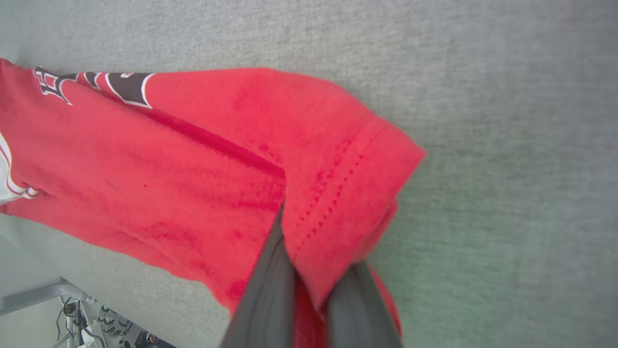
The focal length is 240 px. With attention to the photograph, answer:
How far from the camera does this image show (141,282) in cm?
17.4

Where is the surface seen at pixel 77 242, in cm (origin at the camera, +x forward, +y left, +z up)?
(21.5, 21.9, -6.8)

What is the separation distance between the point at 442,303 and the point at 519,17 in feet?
0.374

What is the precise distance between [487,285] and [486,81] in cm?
7.8

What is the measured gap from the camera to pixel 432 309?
0.097m

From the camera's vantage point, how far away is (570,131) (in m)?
0.078

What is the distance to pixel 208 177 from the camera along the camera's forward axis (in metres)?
0.127

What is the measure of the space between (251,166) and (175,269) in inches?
3.65

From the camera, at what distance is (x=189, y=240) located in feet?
0.456

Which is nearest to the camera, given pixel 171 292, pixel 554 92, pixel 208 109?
pixel 554 92

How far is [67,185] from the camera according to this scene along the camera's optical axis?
0.177 m

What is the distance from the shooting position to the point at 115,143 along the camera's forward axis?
0.152 metres

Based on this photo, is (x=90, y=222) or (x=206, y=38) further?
(x=90, y=222)

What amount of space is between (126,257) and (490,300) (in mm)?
233

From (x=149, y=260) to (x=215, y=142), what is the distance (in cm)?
10.0

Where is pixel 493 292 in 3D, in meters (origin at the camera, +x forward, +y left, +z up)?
(0.089, -0.072, -0.048)

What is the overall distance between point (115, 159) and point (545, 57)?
22.8 centimetres

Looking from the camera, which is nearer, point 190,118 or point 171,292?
point 190,118

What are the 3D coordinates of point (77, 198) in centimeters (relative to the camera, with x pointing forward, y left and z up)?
(17.6, 17.9, -2.1)

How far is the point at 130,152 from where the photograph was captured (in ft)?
0.487

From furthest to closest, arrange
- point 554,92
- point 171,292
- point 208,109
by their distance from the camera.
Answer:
point 171,292 > point 208,109 > point 554,92

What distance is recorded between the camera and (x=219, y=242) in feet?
0.420

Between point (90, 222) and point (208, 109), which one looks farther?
point (90, 222)
